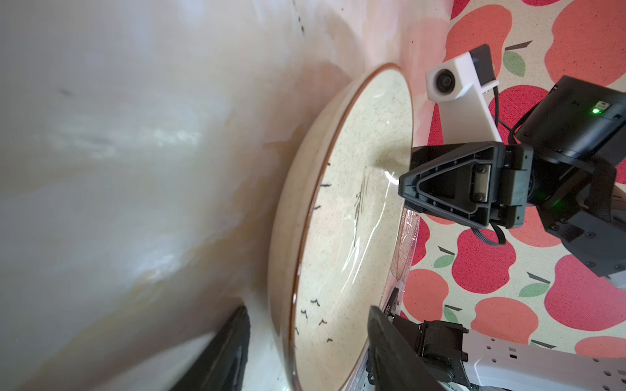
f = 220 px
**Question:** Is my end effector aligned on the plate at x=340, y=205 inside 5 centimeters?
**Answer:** Yes.

